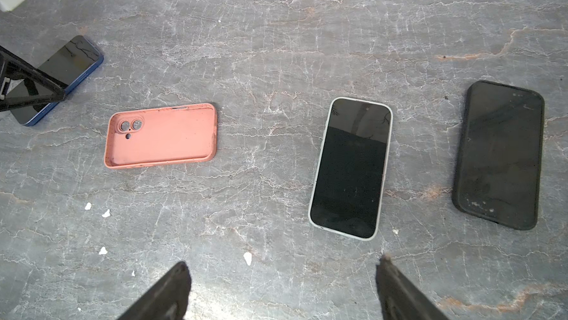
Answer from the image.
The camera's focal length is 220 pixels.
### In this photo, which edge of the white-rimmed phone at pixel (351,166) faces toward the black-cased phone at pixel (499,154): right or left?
right

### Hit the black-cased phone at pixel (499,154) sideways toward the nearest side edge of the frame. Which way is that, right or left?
right

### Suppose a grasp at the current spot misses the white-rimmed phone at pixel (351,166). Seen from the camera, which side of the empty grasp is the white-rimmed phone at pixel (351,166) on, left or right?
right

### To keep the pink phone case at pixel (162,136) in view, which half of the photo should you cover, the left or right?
right

